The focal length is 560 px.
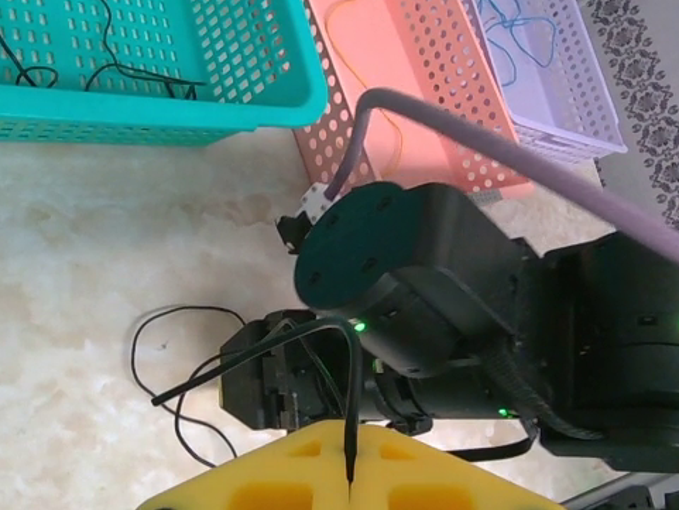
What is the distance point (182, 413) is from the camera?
0.351 metres

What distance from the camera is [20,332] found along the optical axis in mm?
312

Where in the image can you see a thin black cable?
(353, 384)

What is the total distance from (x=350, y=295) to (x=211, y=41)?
1.036ft

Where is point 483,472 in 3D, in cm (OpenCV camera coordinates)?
(1.9, 2.9, 7.5)

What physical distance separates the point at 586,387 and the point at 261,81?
29.7 centimetres

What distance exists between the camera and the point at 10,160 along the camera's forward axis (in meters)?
0.338

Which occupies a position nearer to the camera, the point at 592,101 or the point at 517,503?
the point at 517,503

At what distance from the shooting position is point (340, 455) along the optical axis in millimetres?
79

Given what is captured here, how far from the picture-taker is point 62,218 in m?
0.345

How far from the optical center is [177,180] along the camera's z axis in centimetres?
40.1

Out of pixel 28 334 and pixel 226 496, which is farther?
pixel 28 334

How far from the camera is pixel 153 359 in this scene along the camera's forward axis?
35.0cm

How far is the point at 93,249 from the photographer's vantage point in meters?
0.350

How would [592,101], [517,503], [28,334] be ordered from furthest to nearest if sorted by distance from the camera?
[592,101] → [28,334] → [517,503]

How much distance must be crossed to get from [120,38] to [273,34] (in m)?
0.117

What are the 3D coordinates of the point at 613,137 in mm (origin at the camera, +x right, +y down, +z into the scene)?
(353, -151, 706)

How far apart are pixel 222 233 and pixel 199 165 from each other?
0.054m
